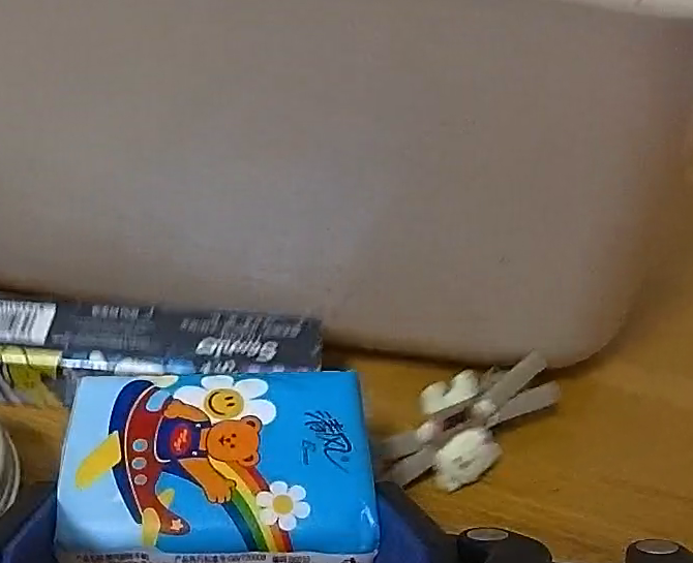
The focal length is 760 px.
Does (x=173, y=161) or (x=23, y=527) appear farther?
(x=173, y=161)

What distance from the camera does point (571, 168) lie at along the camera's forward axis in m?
0.169

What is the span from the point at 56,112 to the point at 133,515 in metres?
0.104

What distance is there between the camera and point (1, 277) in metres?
0.224

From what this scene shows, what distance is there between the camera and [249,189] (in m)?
0.184

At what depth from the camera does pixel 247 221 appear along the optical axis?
192 millimetres

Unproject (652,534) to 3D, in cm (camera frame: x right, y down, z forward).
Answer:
(8.3, 6.4, 18.6)

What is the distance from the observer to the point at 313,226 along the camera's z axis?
0.189 meters

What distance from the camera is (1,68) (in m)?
0.169

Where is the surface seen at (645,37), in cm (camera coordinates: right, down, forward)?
(6.3, -5.0, 14.6)

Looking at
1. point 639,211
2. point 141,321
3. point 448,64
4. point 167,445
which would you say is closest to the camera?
point 167,445

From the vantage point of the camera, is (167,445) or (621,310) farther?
(621,310)

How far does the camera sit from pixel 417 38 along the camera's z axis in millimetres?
151

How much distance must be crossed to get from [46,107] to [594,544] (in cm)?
17.5

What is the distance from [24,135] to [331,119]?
0.080m

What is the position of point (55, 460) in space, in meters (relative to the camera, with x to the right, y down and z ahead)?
(-0.075, 0.047, 0.189)

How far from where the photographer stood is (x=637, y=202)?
179 millimetres

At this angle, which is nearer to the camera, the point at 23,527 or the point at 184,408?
the point at 23,527

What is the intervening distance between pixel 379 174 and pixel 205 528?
0.090m

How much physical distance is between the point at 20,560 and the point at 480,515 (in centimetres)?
12.1

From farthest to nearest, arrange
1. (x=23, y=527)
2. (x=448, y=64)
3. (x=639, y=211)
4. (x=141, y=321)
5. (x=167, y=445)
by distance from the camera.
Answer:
(x=141, y=321) → (x=639, y=211) → (x=448, y=64) → (x=167, y=445) → (x=23, y=527)

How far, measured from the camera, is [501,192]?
0.577ft

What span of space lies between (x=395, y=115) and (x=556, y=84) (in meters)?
0.035
